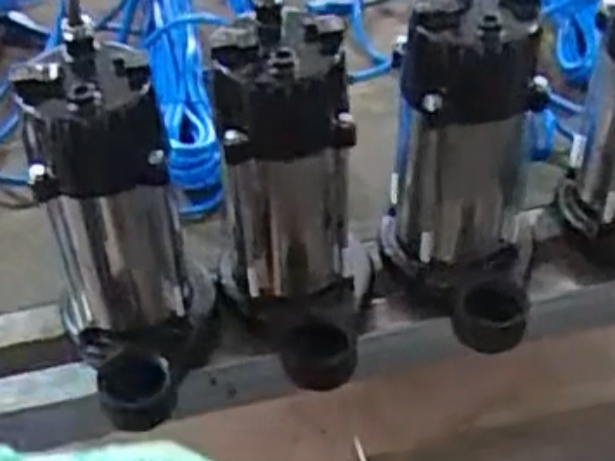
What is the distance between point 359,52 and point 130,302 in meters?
0.397

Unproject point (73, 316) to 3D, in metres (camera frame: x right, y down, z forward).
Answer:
(-0.181, 0.067, 0.749)

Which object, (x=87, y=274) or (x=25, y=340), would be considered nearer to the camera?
(x=87, y=274)

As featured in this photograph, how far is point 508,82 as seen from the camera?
2.249ft

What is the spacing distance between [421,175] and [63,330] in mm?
305

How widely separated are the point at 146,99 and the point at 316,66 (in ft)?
0.370

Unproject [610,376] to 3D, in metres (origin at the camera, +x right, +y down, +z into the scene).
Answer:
(0.299, 0.145, 0.963)

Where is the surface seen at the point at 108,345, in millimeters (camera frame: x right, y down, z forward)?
(-154, 89, 747)

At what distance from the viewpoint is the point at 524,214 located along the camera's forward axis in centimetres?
86.7

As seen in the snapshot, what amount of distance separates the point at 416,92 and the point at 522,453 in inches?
10.71

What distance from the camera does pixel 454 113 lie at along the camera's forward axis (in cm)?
69.1

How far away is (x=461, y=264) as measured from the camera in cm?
77.6

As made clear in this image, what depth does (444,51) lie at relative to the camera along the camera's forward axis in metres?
0.667

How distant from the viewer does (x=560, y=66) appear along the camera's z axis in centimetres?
101.3

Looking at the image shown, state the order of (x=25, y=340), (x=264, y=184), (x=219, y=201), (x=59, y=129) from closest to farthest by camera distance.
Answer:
(x=59, y=129) → (x=264, y=184) → (x=25, y=340) → (x=219, y=201)

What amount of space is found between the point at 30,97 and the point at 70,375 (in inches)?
9.02

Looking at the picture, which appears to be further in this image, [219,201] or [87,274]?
[219,201]

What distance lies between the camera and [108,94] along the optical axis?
634 mm

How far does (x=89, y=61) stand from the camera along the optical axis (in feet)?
2.140

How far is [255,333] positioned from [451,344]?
0.504 ft

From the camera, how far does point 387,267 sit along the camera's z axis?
820 millimetres

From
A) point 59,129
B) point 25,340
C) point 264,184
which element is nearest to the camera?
point 59,129

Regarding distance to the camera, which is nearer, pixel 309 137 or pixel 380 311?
pixel 309 137
